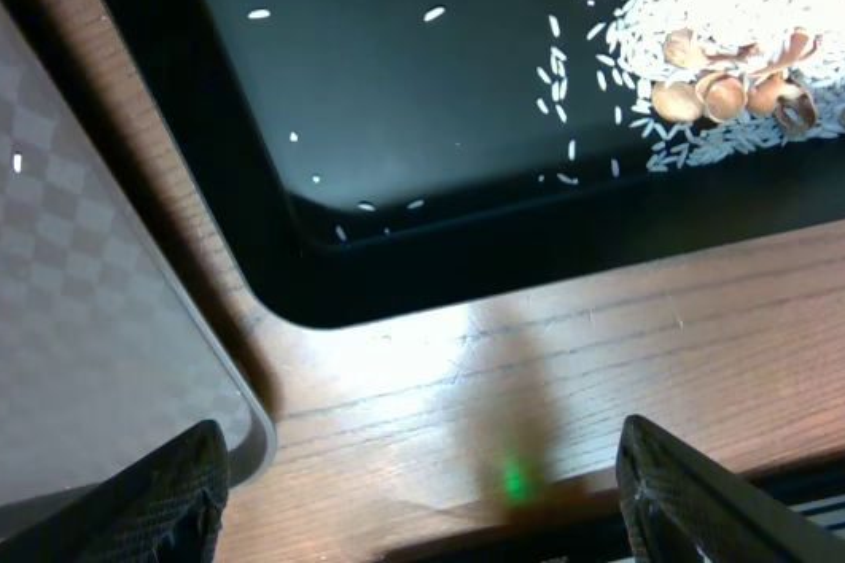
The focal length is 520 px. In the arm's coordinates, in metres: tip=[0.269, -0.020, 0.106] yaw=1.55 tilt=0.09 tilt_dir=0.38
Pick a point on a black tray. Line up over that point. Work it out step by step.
Black tray: at (404, 94)
Where the gripper would land: (402, 213)
Error right in the picture ≈ 0.001 m
Error up in the picture ≈ 0.044 m
Picture right, in the arm's axes = (cos(yaw), sin(yaw)) = (cos(1.55), sin(1.55)) = (0.021, 1.000)
Picture up, in the arm's axes = (-sin(yaw), cos(yaw)) = (-1.000, 0.021)
Move = error right × picture right + error up × picture up = 0.001 × (0.021, 1.000) + 0.044 × (-1.000, 0.021) = (-0.044, 0.002) m
Target = tip + move = (0.269, -0.020) + (-0.044, 0.002) = (0.225, -0.018) m
Length of the move = √((-0.044)² + 0.002²) = 0.044 m
Lined up already (within 0.02 m)? 0.044 ≥ 0.02, so no
